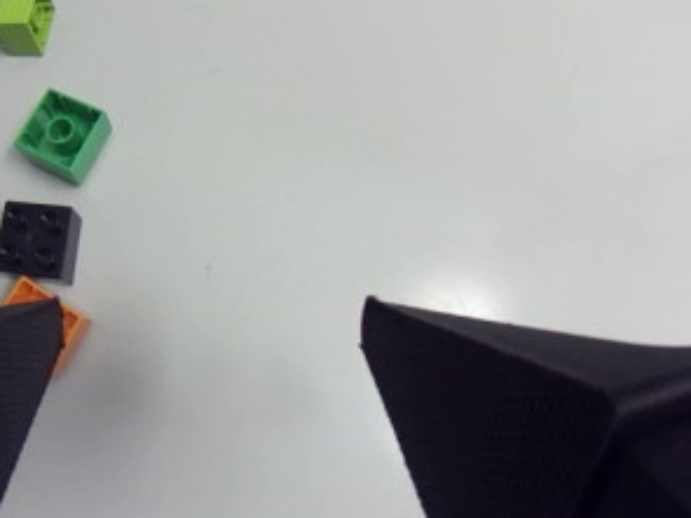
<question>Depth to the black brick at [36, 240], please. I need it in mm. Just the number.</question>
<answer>193</answer>
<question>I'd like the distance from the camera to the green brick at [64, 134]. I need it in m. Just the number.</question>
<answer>0.210</answer>
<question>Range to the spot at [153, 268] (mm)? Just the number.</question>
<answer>220</answer>
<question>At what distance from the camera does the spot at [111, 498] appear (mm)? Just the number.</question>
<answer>197</answer>
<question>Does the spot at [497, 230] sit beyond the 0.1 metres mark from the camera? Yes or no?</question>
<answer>yes</answer>
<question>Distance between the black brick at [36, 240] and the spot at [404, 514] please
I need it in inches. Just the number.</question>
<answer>8.0</answer>
